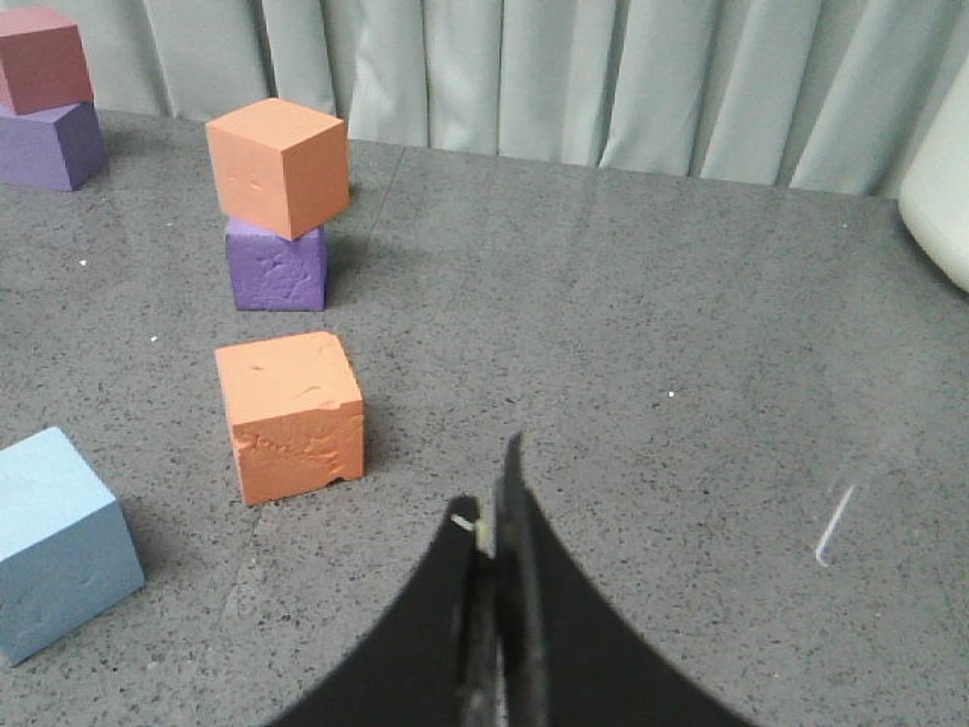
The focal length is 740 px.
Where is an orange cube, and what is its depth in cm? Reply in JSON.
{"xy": [280, 165], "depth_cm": 44.4}
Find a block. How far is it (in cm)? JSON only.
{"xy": [291, 393], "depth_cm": 36.9}
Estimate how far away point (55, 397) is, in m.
0.436
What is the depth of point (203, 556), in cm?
36.3
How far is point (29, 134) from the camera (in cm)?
58.8
